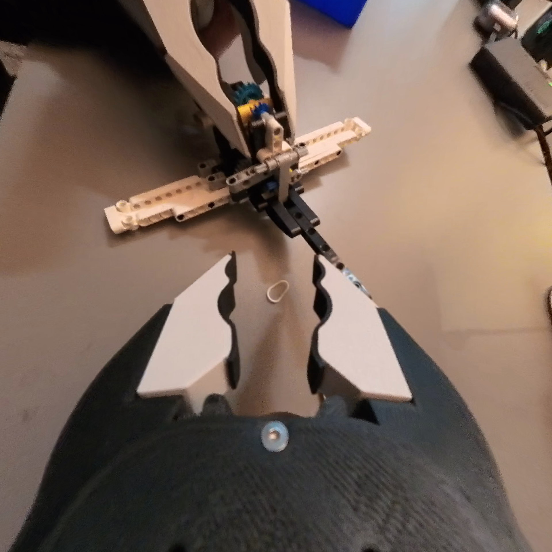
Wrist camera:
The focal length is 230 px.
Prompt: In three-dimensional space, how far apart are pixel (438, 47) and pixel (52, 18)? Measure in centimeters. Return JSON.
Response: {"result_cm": 44.0}

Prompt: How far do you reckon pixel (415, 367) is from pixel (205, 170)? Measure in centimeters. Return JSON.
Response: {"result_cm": 17.8}

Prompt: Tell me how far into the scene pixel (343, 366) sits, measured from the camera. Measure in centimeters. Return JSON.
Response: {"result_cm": 6.8}

